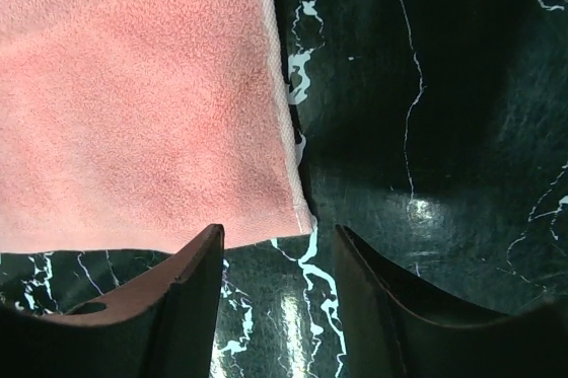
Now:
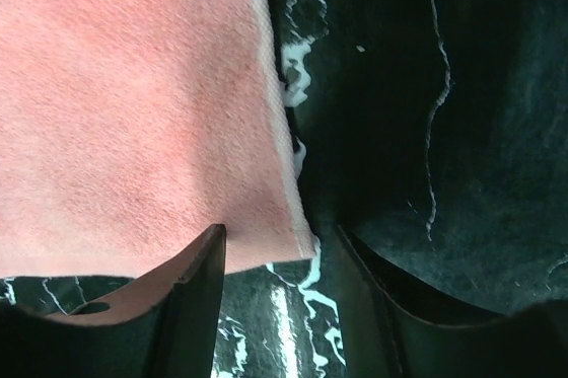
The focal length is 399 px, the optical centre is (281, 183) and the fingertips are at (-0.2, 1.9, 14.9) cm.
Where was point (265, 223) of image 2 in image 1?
[271, 202]
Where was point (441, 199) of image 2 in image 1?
[417, 183]
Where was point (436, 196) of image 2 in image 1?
[413, 181]
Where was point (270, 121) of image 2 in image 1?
[276, 115]
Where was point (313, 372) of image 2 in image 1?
[311, 341]
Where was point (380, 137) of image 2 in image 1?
[367, 130]
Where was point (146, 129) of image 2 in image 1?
[175, 121]
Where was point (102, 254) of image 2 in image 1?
[132, 229]
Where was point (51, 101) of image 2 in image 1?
[97, 97]
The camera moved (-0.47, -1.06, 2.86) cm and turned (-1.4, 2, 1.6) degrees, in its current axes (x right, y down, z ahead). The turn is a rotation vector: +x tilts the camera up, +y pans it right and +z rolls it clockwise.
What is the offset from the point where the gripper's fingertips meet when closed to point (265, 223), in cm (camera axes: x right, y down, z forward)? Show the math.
Same point in image 1: (271, 202)
Lens distortion: small
With the camera's turn undone = (271, 202) rotated by (1.4, -2, -1.6) degrees = (257, 193)
Shift in y = 193 - 223 = -30 px
Pixels from centre = 193 - 183 = 10 px
Depth = (focal length * move down - pixels from centre * move ahead) / shift = (399 * (-1.06) - 10 * 2.86) / (-30) = (-422.94 - 28.6) / (-30) = -451.54 / (-30) = 15.1 cm
Right of the camera = (x - centre x) * depth / focal length = (265 - 281) * 15.1 / 399 = -0.6 cm
Down from the camera = (y - centre y) * depth / focal length = (223 - 183) * 15.1 / 399 = 1.5 cm
Offset = (right, down, depth) - fingertips = (-0.6, 1.5, 15.1) - (-0.2, 1.9, 14.9) = (-0.4, -0.4, 0.2) cm
Between the fingers? yes
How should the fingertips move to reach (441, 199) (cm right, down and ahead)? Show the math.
Same point in image 1: (417, 183)
Lens distortion: small
With the camera's turn undone = (417, 183) rotated by (1.4, -2, -1.6) degrees = (401, 170)
Shift in x = 401 - 441 = -40 px
Pixels from centre = 401 - 281 = 120 px
Depth = (focal length * move right - pixels from centre * move ahead) / shift = (399 * (-0.47) - 120 * 2.86) / (-40) = (-187.53 - 343.2) / (-40) = -530.73 / (-40) = 13.3 cm
Right of the camera = (x - centre x) * depth / focal length = (441 - 281) * 13.3 / 399 = 5.3 cm
Down from the camera = (y - centre y) * depth / focal length = (199 - 183) * 13.3 / 399 = 0.5 cm
Offset = (right, down, depth) - fingertips = (5.3, 0.5, 13.3) - (-0.2, 1.9, 14.9) = (5.5, -1.4, -1.6) cm
Between the fingers? no
